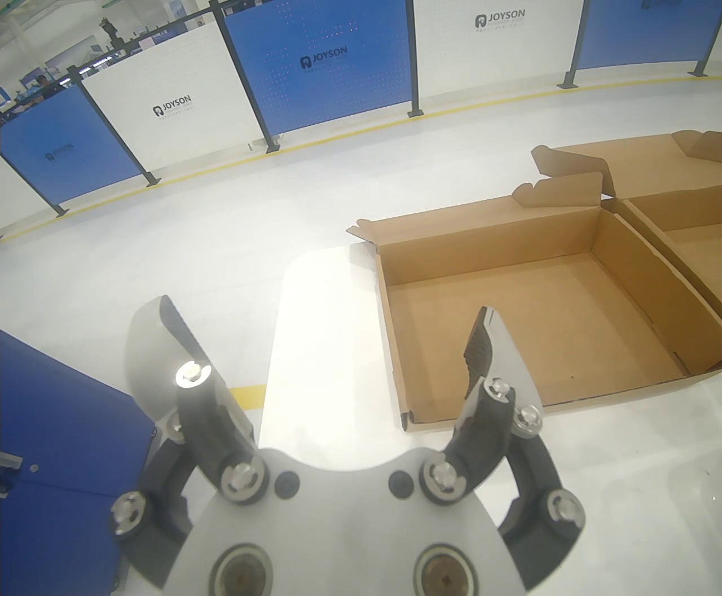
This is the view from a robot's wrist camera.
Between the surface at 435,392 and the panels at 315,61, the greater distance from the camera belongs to the panels at 315,61.
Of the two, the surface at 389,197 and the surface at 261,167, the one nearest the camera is the surface at 389,197.
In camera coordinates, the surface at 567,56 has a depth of 226 cm.
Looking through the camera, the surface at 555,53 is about 225 cm away.
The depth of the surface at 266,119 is 267 cm.
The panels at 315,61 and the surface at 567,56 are 235 cm apart.
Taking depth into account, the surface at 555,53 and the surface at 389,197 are 228 cm apart.
